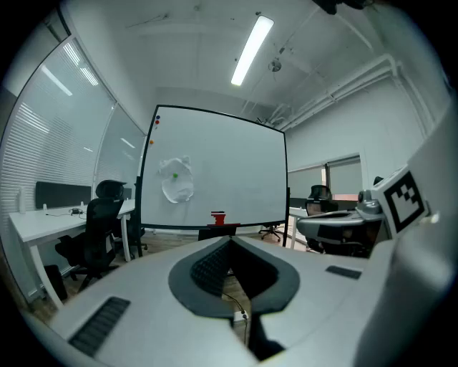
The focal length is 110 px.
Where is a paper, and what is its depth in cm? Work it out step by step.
Pixel: (175, 170)
Opposite edges: (161, 182), (192, 177)
Size in pixels = √((192 − 161)² + (182 − 177)²) = 31 px
Actual size ≈ 20.8 cm
Depth = focal length × actual size ÷ size in pixels = 110 × 20.8 ÷ 31 = 73.8 cm
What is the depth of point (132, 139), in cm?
199.0
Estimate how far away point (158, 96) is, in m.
2.223
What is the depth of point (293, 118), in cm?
234.7
